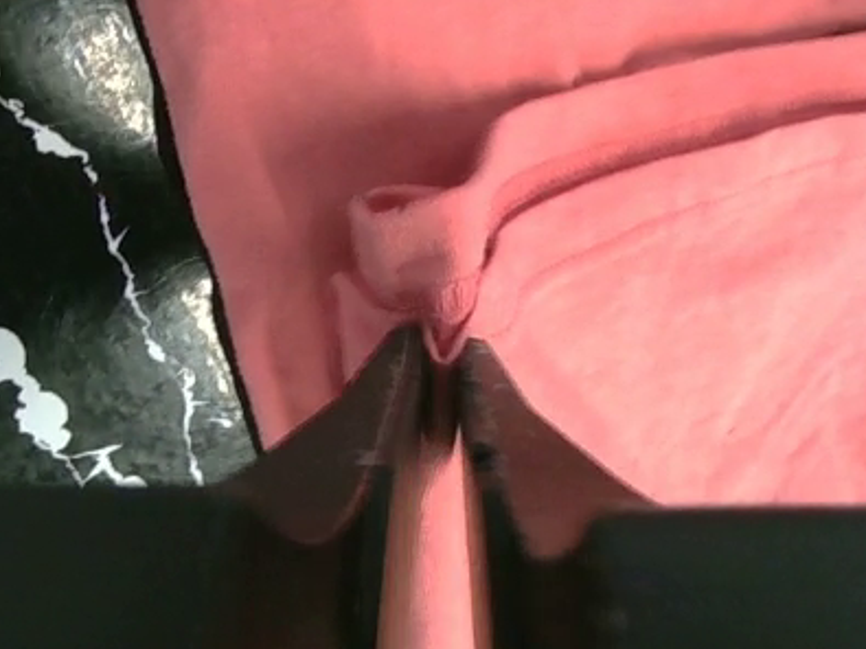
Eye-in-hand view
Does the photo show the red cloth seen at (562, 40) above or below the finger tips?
Above.
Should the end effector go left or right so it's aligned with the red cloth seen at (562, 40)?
Right.
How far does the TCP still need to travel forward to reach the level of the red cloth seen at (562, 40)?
Approx. 2.8 in.
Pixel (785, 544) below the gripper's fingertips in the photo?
Yes.
